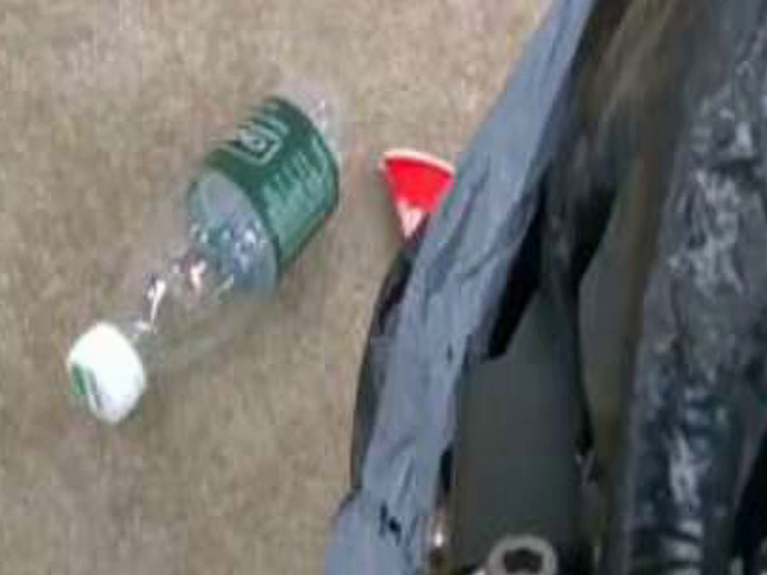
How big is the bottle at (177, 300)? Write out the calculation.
Physical size ≈ 21.5 cm
Opposite edges: (91, 412), (328, 108)
Apparent size = √((328 - 91)² + (412 - 108)²) = 385 px
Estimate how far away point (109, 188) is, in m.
0.480
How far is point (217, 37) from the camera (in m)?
0.546
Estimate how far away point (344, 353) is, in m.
0.519
